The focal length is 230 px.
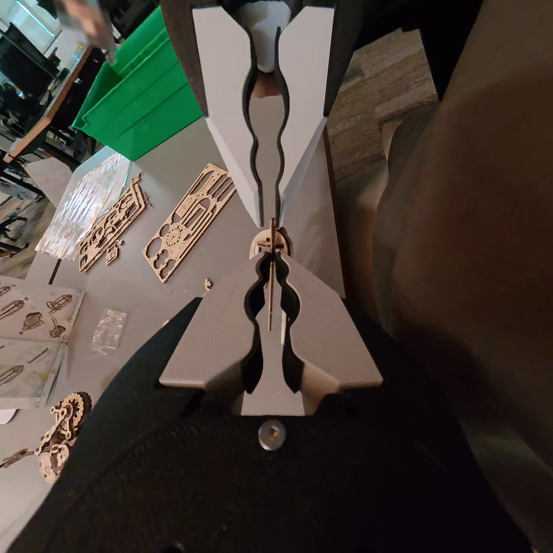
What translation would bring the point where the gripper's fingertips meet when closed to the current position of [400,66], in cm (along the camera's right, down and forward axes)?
(61.9, -103.3, 100.2)

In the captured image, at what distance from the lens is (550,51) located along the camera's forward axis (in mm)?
85

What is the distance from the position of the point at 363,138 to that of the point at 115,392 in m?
1.326

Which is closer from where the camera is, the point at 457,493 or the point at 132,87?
the point at 457,493

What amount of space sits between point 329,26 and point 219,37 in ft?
0.167

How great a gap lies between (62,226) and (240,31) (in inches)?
26.97

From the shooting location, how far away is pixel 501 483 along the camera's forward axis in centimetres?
9.4

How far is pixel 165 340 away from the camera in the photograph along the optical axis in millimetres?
77

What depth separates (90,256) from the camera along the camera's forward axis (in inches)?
16.39

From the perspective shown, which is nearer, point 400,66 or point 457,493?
point 457,493

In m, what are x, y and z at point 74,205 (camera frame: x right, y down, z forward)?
(-0.505, -0.177, 0.580)

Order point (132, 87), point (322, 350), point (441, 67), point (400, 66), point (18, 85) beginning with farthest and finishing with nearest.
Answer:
point (18, 85) > point (400, 66) > point (132, 87) > point (441, 67) > point (322, 350)

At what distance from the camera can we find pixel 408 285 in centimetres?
10.5

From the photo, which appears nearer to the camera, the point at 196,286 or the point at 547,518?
the point at 547,518

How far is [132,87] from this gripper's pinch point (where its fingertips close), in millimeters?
413

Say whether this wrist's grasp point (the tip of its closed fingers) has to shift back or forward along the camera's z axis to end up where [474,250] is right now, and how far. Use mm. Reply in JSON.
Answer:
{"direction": "back", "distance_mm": 66}

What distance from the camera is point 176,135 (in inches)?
17.26

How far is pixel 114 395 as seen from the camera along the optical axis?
61 mm

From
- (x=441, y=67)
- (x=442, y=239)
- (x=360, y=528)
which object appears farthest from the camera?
(x=441, y=67)

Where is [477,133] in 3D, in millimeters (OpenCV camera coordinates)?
(87, -62, 100)

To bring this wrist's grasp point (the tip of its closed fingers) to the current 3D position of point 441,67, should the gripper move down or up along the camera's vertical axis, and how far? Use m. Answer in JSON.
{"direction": "up", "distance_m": 0.206}

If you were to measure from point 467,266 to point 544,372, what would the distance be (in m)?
0.038

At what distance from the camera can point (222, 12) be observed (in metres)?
0.104

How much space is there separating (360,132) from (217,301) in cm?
132.0

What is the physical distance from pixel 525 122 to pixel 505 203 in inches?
1.26

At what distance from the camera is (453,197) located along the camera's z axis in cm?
10.0

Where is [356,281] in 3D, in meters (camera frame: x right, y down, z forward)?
(0.066, 0.004, 0.191)
